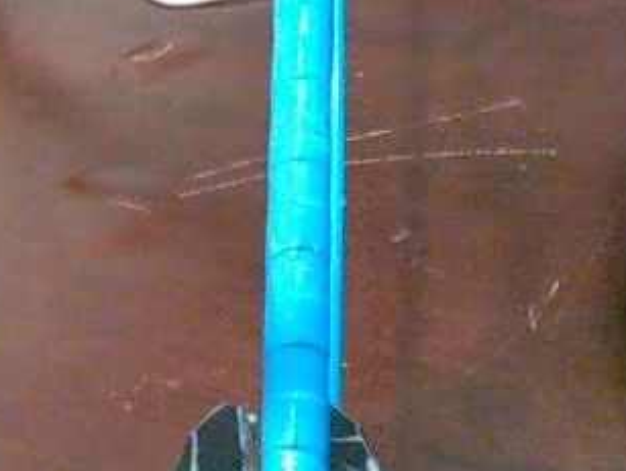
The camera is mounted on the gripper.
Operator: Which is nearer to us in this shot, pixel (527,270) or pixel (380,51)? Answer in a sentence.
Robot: In this photo, of pixel (527,270) and pixel (380,51), the one closer to the camera is pixel (527,270).
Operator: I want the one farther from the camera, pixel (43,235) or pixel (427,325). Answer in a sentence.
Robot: Of pixel (43,235) and pixel (427,325), the more remote from the camera is pixel (43,235).
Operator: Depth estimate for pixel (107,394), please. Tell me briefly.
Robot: The camera is separated from pixel (107,394) by 228 mm.
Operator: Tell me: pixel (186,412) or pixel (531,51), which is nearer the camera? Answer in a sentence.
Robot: Out of pixel (186,412) and pixel (531,51), closest to the camera is pixel (186,412).
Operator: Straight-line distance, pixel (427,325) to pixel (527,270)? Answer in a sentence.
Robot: Taking depth into account, pixel (427,325) and pixel (527,270) are 31 mm apart.
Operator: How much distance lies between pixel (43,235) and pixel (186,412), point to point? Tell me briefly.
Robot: Straight-line distance, pixel (43,235) to pixel (186,412): 101 mm.
